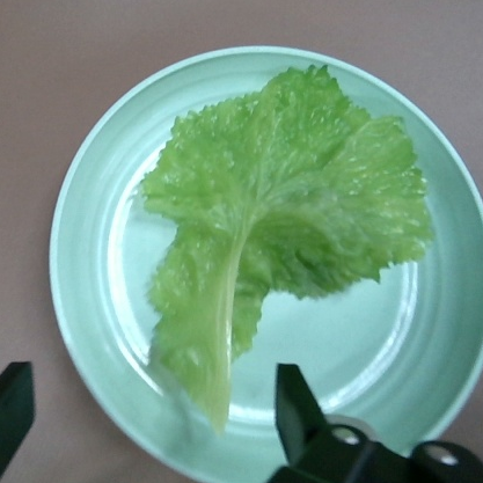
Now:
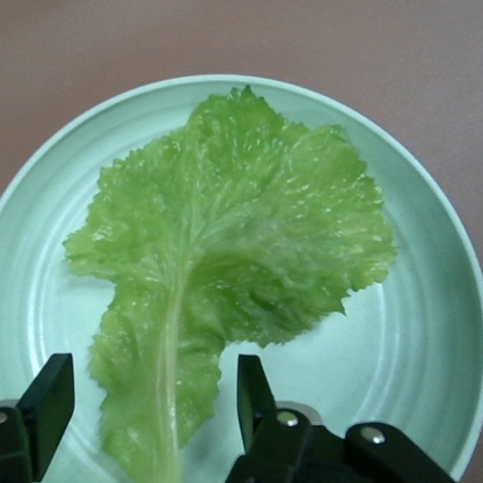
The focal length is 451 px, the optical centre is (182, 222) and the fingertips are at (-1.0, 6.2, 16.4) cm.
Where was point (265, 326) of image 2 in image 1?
[304, 282]
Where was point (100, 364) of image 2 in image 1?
[160, 292]
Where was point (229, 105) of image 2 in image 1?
[304, 81]
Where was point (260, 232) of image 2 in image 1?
[322, 201]
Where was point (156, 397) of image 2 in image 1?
[216, 326]
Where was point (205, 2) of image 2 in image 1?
out of view
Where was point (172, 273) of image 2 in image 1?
[236, 224]
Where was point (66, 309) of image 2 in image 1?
[131, 240]
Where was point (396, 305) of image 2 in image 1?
[415, 281]
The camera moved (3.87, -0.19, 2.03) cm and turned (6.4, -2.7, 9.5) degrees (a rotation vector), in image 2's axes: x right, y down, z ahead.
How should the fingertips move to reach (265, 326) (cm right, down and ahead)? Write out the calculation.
Same point in image 1: (304, 282)
Lens distortion: small
With the camera's turn undone = (304, 282) rotated by (-6.4, 2.7, -9.5) degrees = (342, 312)
Parallax in x = 342 - 265 = 77 px
Pixels from centre = 342 - 182 = 160 px
Depth = (focal length · move right - pixels from centre · move ahead) / parallax = (451 · 3.87 - 160 · 2.03) / 77 = (1745.37 - 324.8) / 77 = 1420.57 / 77 = 18.4 cm
Right of the camera = (x - centre x) · depth / focal length = (265 - 182) · 18.4 / 451 = 3.4 cm
Down from the camera = (y - centre y) · depth / focal length = (326 - 222) · 18.4 / 451 = 4.2 cm
From the fingertips = (right, down, depth) - fingertips = (3.4, 4.2, 18.4) - (-1.0, 6.2, 16.4) = (4.4, -2.0, 2.0) cm
Would the fingertips close on that exact spot? no
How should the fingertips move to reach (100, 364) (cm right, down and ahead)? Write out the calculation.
Same point in image 1: (160, 292)
Lens distortion: small
With the camera's turn undone = (160, 292) rotated by (-6.4, 2.7, -9.5) degrees = (197, 345)
Parallax in x = 197 - 100 = 97 px
Pixels from centre = 197 - 182 = 15 px
Depth = (focal length · move right - pixels from centre · move ahead) / parallax = (451 · 3.87 - 15 · 2.03) / 97 = (1745.37 - 30.45) / 97 = 1714.92 / 97 = 17.7 cm
Right of the camera = (x - centre x) · depth / focal length = (100 - 182) · 17.7 / 451 = -3.2 cm
Down from the camera = (y - centre y) · depth / focal length = (364 - 222) · 17.7 / 451 = 5.6 cm
From the fingertips = (right, down, depth) - fingertips = (-3.2, 5.6, 17.7) - (-1.0, 6.2, 16.4) = (-2.2, -0.6, 1.3) cm
Would the fingertips close on that exact spot? maybe
